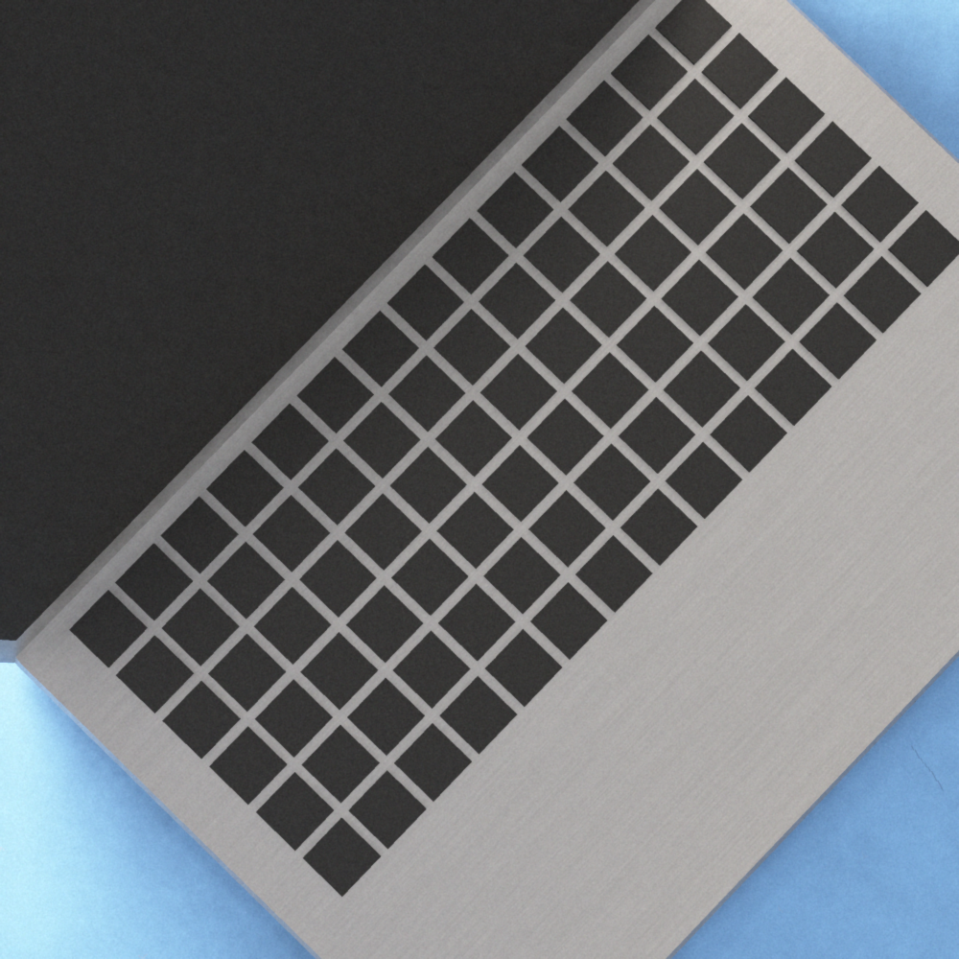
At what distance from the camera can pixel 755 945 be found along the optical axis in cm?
33.1

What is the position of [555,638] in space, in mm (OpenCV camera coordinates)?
(22, 46, 321)

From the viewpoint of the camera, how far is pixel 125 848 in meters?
0.332

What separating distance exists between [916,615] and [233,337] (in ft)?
0.686

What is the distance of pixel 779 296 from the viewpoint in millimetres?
323

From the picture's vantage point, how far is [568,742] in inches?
12.63

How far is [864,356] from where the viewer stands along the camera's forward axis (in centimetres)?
32.4

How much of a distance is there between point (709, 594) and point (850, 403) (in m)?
0.070

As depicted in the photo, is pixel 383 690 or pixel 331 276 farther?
pixel 383 690

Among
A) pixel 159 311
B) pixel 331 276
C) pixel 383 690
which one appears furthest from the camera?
pixel 383 690

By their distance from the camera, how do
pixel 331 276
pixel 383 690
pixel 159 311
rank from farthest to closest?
pixel 383 690 > pixel 331 276 > pixel 159 311

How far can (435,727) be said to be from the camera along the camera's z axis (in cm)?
32.0

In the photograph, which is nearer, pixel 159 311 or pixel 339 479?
pixel 159 311

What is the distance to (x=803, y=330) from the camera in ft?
1.064

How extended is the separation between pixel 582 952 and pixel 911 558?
149 mm

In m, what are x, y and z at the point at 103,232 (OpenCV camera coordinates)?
(-0.074, -0.049, 0.217)

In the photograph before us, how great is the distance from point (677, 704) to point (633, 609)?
0.030 m

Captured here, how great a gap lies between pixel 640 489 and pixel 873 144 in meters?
0.124

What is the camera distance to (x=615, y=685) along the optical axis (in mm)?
321

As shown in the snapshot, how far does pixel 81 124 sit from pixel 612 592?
19.3 cm

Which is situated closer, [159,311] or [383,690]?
[159,311]

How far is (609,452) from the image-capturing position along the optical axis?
0.322 m

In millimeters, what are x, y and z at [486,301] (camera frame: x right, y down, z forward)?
(2, -52, 323)
